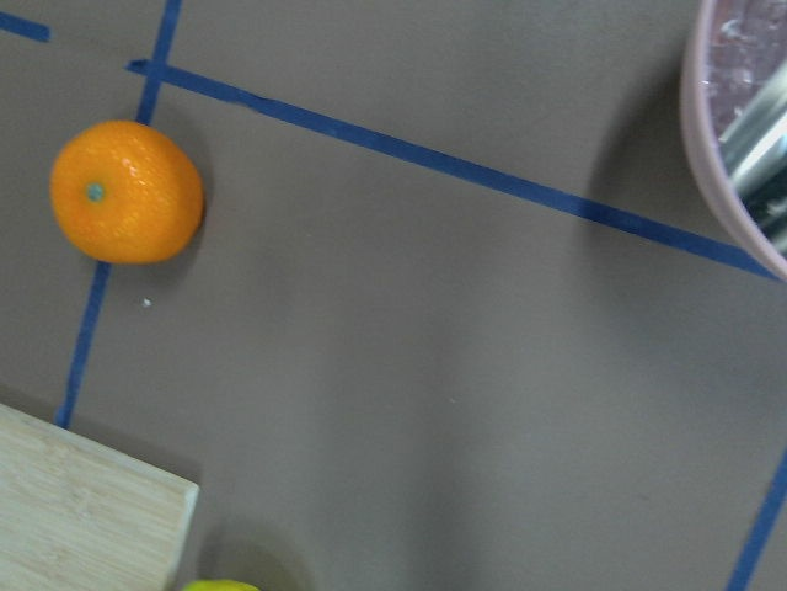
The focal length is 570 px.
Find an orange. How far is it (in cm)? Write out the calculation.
Position in the image: (124, 185)
Endpoints: (127, 121), (127, 262)
Apparent size = 262 - 121 = 141 px
Real size ≈ 7.4 cm
Depth = focal length × real size / apparent size = 570 × 7.4 / 141 = 29.9 cm
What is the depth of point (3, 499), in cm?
36.7
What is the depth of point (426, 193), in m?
0.317
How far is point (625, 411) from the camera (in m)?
0.313
